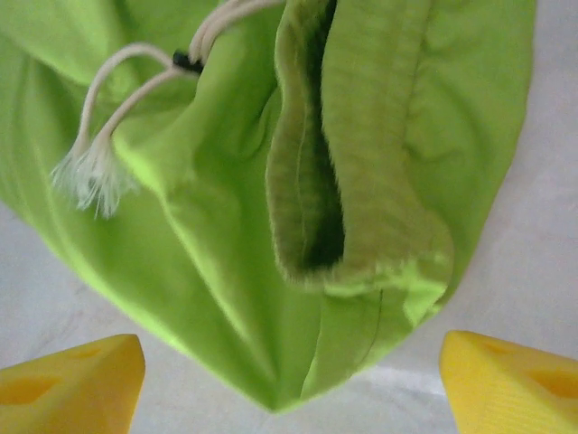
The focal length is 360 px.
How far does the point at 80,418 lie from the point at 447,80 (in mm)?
184

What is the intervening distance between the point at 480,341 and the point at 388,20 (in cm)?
13.6

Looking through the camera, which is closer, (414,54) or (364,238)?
(364,238)

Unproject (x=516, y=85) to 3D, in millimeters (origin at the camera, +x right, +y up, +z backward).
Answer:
(107, 61, -162)

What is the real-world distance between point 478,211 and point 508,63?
0.069 metres

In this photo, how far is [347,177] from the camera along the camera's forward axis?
0.405ft

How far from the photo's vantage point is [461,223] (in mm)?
173

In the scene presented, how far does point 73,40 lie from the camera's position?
20.9cm

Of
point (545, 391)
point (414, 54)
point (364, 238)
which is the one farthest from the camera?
point (414, 54)

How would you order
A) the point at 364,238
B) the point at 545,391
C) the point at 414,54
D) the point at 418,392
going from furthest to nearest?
the point at 418,392 > the point at 414,54 > the point at 364,238 > the point at 545,391

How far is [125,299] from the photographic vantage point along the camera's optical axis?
0.206 meters

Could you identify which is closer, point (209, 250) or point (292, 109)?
point (292, 109)

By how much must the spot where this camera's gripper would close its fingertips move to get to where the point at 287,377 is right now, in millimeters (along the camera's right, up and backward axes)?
(0, -48, -92)

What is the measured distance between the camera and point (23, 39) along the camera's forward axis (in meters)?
0.227

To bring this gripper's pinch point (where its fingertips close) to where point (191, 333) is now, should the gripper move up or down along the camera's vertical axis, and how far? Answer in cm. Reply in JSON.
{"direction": "down", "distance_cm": 2.9}

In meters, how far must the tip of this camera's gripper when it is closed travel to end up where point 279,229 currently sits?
0.043

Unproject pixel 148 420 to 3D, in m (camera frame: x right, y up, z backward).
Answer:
(-0.105, -0.156, -0.272)

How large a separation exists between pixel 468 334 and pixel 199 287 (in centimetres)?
14.8

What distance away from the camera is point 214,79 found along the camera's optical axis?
16.6 cm

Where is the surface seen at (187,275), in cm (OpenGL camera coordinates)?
(-5.6, -3.3, -20.3)

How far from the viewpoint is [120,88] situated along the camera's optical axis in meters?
0.203

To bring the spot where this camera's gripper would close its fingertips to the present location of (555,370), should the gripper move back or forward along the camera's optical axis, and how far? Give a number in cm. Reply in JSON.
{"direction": "back", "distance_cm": 2.4}

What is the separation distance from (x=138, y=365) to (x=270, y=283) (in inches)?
4.04

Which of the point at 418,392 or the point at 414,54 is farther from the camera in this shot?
the point at 418,392

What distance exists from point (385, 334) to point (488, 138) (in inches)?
4.16

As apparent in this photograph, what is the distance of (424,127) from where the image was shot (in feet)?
0.552

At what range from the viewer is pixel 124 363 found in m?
0.084
